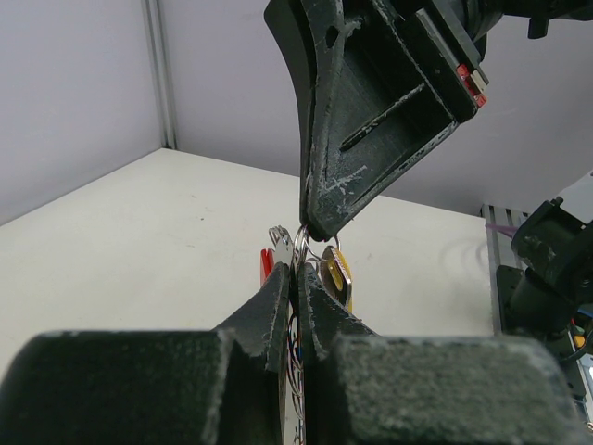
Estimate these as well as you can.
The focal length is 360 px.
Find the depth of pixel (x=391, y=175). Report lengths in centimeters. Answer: 15.3
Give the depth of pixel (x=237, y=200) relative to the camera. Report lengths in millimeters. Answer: 652
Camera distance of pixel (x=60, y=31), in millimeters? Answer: 589
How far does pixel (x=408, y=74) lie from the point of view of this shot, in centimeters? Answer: 15.5
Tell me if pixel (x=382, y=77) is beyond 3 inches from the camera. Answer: yep
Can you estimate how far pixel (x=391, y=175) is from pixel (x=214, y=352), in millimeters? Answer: 133
